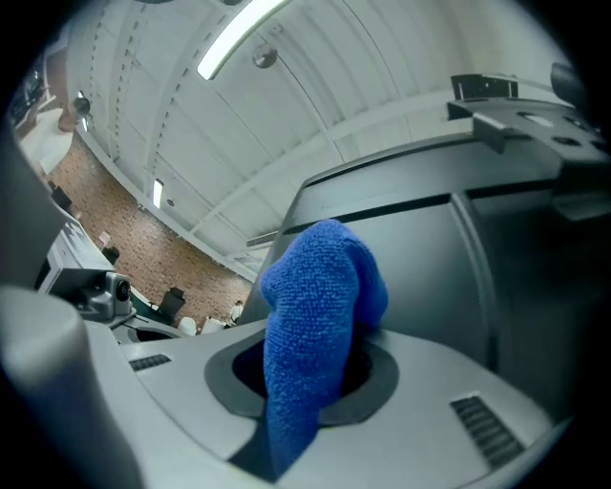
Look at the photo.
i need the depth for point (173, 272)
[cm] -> around 260.1 centimeters
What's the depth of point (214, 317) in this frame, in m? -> around 3.155 meters
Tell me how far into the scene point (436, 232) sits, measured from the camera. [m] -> around 0.095 meters
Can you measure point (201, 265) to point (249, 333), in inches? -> around 162.7 inches
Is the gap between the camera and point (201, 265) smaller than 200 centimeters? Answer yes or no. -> no
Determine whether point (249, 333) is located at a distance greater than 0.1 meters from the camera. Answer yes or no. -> no
